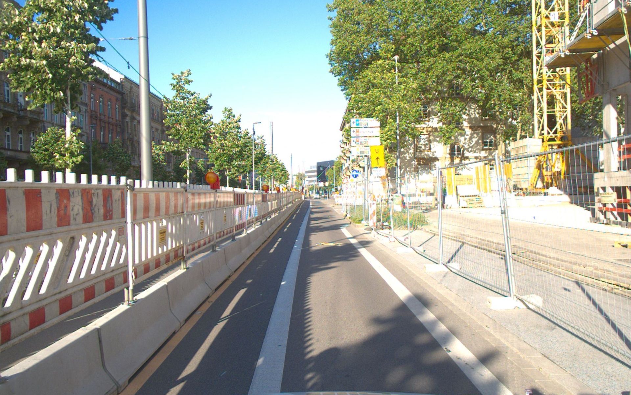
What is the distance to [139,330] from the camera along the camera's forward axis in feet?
15.8

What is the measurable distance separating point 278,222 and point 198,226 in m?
17.9

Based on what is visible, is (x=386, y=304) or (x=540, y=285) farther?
(x=540, y=285)

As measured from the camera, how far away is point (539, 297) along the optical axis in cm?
790

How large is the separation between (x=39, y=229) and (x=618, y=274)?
8642 millimetres

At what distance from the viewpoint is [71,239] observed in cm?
375

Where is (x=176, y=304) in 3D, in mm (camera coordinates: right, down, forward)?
(-1705, 1241, 6296)

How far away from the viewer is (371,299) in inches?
317

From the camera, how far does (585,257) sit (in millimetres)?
10967

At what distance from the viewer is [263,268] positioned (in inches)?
447

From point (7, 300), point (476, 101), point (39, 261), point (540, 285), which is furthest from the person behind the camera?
point (476, 101)

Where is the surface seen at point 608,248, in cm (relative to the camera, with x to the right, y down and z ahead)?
(675, 121, 1247)

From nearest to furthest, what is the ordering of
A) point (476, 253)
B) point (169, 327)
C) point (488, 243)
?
point (169, 327) → point (476, 253) → point (488, 243)

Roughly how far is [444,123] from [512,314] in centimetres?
4707

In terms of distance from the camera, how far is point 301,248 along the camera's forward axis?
1601cm

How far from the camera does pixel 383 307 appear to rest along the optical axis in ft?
24.6

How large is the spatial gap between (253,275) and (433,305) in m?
4.05

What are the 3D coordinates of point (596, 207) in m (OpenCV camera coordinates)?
(13.58, 0.61, 26.10)

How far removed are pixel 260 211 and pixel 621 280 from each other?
1136 cm

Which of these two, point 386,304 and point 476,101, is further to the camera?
point 476,101

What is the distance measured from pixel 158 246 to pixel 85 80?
575 centimetres

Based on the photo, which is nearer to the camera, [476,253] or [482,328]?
[482,328]

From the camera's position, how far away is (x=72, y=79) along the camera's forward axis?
34.6ft
